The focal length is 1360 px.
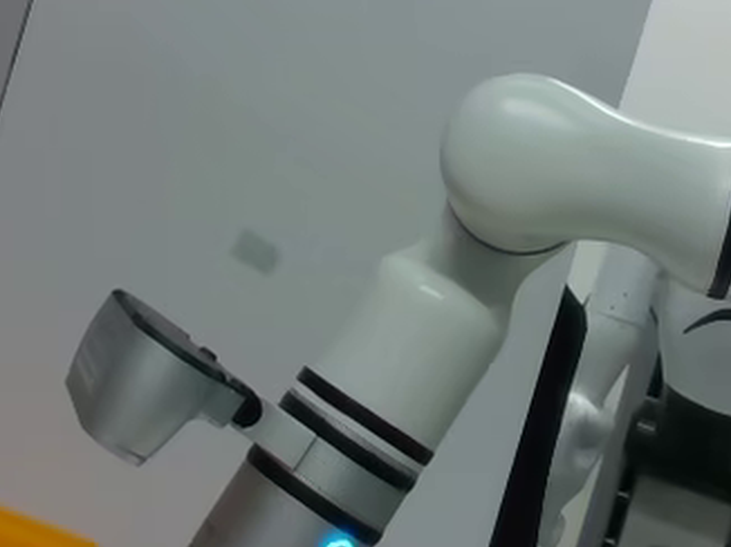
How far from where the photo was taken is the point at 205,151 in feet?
2.95

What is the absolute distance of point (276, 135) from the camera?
89.4 centimetres

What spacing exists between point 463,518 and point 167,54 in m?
0.36

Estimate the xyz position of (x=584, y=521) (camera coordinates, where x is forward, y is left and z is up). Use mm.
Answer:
(2558, -392, -447)

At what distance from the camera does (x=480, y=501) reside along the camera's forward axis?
888mm

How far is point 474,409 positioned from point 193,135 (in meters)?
0.26

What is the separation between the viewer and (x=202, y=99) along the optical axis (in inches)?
35.38

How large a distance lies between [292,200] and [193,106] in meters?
0.09

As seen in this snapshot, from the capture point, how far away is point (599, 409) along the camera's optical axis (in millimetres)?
2387

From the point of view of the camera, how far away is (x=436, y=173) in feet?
2.90

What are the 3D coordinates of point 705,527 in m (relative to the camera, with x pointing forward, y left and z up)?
(2.494, -0.589, -0.442)

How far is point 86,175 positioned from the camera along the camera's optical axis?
90.6 centimetres

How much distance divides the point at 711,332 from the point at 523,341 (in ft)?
5.02

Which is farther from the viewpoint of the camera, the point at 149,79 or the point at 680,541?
the point at 680,541

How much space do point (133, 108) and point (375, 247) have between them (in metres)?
0.19

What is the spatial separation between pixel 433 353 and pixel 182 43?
417 mm

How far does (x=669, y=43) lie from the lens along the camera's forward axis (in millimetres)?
2514

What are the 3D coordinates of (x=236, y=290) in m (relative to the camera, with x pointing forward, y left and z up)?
(0.898, 0.085, -0.011)

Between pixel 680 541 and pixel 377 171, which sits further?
pixel 680 541

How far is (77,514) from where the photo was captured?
2.987 ft
